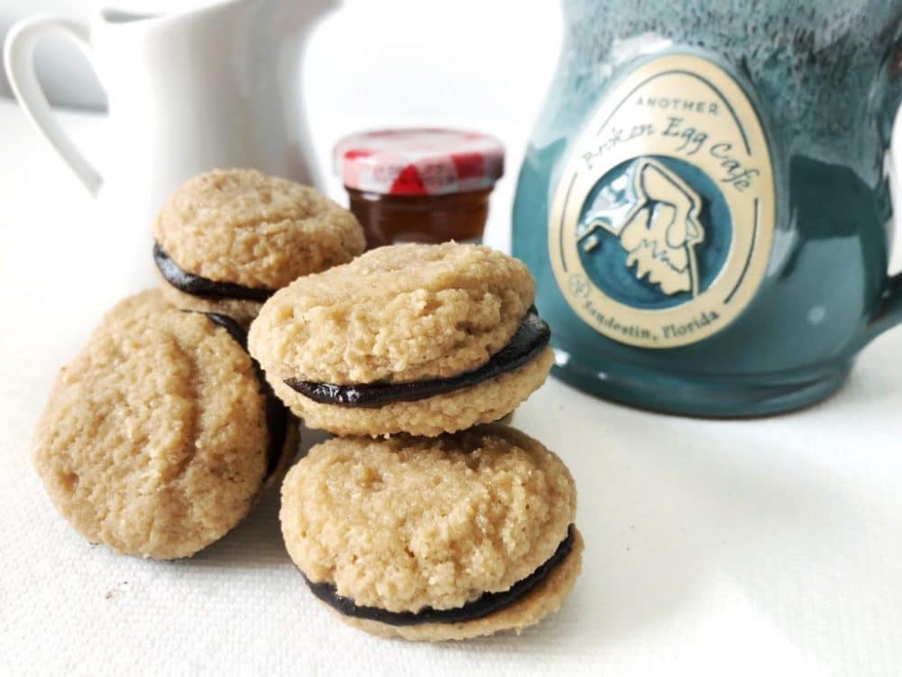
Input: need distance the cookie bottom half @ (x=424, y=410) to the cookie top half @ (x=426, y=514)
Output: 1.8 cm
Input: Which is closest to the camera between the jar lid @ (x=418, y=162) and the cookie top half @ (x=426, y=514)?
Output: The cookie top half
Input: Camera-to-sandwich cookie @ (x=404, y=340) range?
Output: 21.4 cm
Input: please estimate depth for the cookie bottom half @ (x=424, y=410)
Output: 22.0 cm
